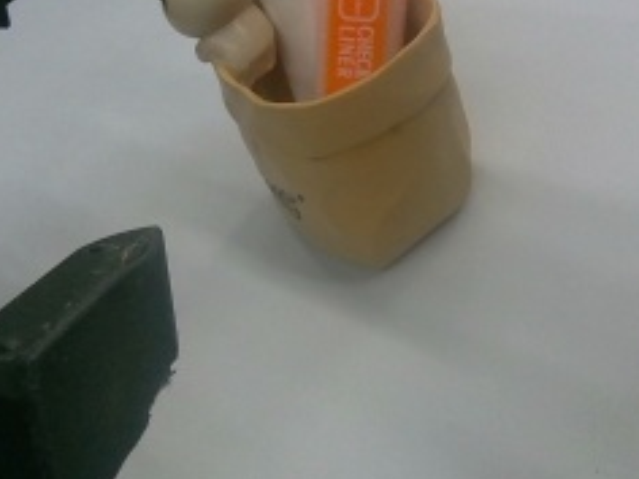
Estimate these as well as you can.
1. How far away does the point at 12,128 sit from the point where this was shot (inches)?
Its depth is about 14.4 inches.
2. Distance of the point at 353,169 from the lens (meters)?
Its depth is about 0.173 meters.
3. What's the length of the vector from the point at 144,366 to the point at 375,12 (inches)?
Looks like 4.9 inches.
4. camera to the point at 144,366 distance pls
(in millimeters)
88 millimeters or so.
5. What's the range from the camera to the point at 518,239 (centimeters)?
Estimated at 20.0 centimeters.
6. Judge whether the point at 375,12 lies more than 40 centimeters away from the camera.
no
